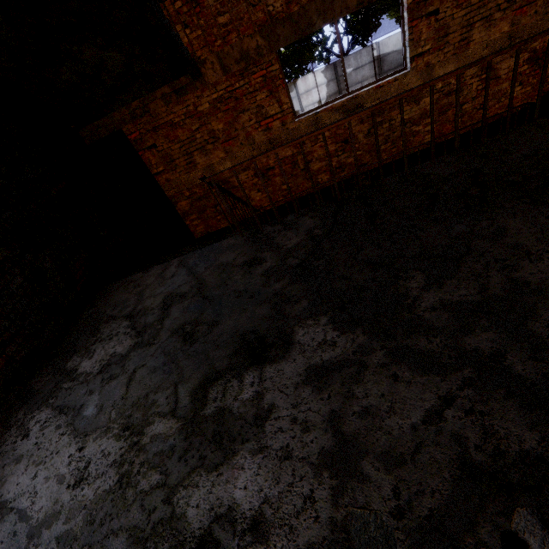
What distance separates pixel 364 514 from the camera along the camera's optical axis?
1202 millimetres

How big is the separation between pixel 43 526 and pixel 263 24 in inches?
291

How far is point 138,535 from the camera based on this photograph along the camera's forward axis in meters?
1.47

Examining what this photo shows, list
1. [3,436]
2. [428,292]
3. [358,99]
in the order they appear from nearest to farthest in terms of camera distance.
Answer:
[428,292]
[3,436]
[358,99]

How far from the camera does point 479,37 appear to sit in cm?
562

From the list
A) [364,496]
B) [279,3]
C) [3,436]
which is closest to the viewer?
[364,496]

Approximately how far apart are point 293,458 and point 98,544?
1185 millimetres

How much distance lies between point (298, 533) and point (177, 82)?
540cm

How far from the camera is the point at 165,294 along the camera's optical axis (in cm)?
313

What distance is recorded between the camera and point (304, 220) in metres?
3.18

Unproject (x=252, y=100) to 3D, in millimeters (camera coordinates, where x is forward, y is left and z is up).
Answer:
(6031, 481, 3817)

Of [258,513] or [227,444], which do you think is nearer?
[258,513]

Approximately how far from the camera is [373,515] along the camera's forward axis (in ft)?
3.90

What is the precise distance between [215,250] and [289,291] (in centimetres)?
144

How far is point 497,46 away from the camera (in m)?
5.74

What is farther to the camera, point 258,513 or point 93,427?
point 93,427

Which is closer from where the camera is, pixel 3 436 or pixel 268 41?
pixel 3 436

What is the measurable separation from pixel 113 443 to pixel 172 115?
21.0 feet

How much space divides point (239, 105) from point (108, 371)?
19.3 feet

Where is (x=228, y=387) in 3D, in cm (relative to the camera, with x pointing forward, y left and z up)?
(193, 32, -79)

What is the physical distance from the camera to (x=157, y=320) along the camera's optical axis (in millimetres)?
2826

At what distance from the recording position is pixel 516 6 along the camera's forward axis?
17.6 ft

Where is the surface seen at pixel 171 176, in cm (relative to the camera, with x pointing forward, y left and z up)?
(692, 261, 248)
